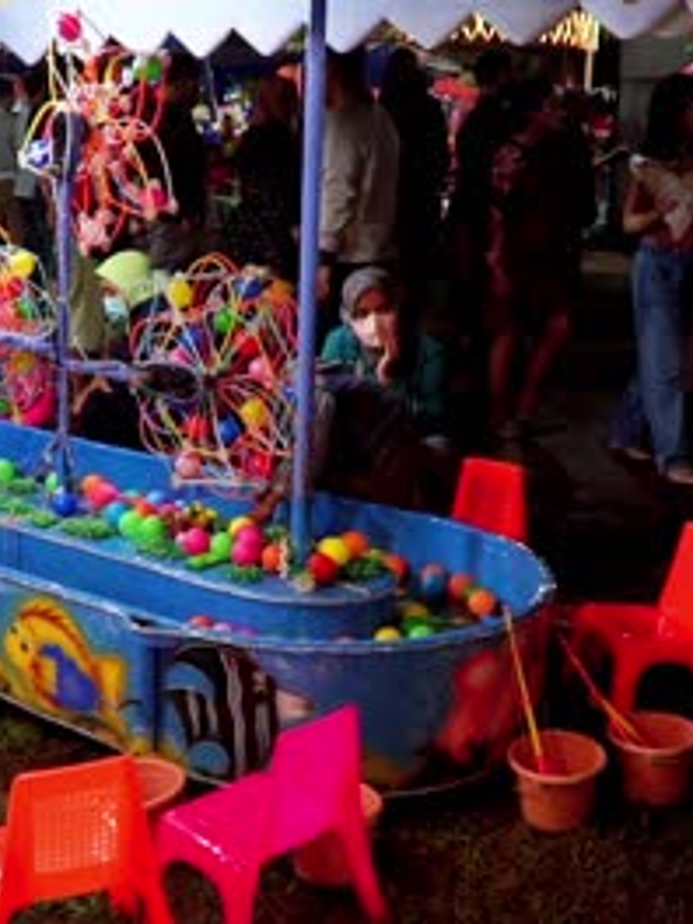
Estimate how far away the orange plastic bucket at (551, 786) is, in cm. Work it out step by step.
Endpoints: (555, 728), (555, 833)
Actual size ~ 28.7 cm
Size in the image = 833 - 728 = 105 px
Focal length ~ 1470 px
Depth = focal length * actual size / size in the image = 1470 * 28.7 / 105 = 401.8 cm
